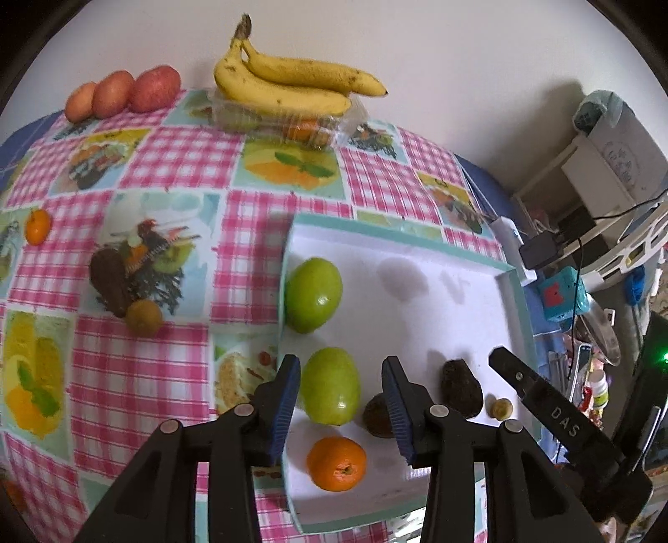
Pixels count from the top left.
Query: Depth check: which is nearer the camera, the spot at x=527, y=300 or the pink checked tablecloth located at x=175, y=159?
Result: the pink checked tablecloth located at x=175, y=159
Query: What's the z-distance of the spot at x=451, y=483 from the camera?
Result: 47mm
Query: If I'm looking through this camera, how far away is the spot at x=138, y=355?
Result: 135mm
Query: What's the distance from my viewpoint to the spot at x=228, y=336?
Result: 167mm
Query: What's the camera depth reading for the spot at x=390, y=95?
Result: 331mm
